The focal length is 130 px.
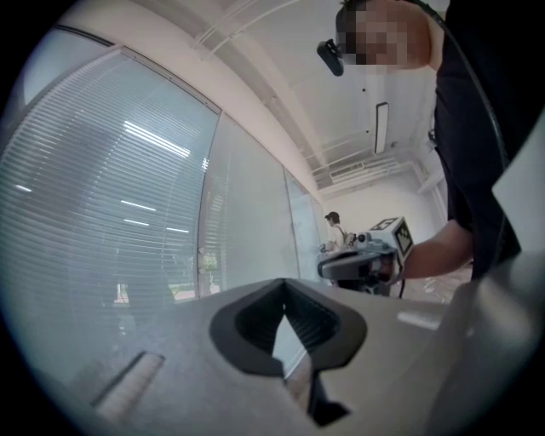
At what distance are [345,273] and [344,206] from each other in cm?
335.3

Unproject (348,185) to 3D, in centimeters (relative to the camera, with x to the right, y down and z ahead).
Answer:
(171.3, -72.3, 280.0)

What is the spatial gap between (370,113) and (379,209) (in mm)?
2068

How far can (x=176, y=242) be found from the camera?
466 millimetres

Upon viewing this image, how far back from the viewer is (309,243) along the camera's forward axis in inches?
67.77

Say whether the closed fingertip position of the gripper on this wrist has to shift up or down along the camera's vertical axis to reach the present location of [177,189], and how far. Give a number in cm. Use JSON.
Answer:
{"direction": "up", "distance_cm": 17.7}

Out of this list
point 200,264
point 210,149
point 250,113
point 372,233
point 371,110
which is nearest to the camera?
point 372,233

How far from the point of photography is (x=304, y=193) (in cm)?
211.0

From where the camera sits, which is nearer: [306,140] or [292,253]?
[292,253]

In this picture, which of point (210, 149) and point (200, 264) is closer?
point (200, 264)

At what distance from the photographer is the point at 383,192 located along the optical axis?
2569mm

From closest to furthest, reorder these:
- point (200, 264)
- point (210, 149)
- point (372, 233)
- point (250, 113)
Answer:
point (372, 233)
point (200, 264)
point (210, 149)
point (250, 113)

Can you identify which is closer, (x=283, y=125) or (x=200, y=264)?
(x=200, y=264)

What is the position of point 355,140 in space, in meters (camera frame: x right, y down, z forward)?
(1.674, -1.609, 2.262)

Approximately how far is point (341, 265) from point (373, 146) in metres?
3.490

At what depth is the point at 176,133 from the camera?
53.4cm

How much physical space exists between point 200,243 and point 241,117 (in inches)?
47.92

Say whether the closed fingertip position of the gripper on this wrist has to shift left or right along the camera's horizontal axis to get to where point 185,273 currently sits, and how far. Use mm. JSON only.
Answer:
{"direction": "left", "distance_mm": 400}

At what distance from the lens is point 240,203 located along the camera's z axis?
846mm

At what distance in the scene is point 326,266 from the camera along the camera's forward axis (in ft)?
0.566

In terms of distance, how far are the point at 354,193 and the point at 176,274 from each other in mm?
3619

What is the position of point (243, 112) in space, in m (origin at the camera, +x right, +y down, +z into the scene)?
(-0.352, -1.075, 1.114)

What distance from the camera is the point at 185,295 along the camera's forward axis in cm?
42.3

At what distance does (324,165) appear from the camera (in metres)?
2.966

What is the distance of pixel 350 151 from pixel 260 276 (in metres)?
3.162

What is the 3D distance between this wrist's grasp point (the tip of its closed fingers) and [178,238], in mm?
571

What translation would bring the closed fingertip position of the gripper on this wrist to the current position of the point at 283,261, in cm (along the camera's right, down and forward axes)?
(4.8, 35.3, 97.8)
